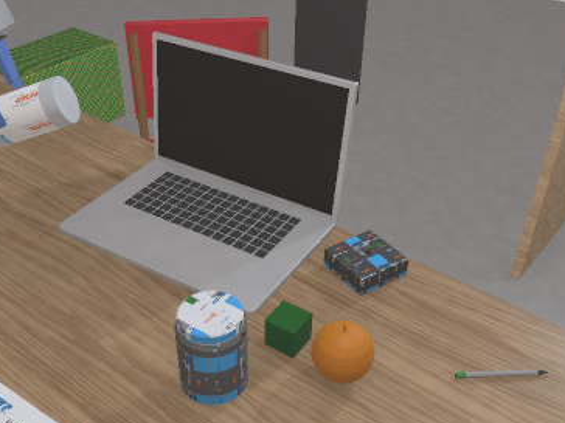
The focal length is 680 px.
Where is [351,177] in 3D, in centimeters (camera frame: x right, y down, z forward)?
(29.4, -14.4, 292.5)

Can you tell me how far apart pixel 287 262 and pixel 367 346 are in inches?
8.94

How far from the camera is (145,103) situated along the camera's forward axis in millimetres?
2141

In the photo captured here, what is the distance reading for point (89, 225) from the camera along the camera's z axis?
1.035 metres

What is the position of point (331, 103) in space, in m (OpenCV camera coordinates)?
(0.069, -0.153, 0.977)

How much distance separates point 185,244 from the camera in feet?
3.284

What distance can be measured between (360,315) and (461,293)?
0.490 ft

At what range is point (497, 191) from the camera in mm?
2854

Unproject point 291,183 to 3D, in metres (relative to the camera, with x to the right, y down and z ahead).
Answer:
(0.013, -0.043, 1.068)

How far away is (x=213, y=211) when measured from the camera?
1.069 m

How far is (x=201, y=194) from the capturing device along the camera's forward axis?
3.631 feet

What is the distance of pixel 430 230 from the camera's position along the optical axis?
8.616 feet

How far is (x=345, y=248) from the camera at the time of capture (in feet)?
3.185

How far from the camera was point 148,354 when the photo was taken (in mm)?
837
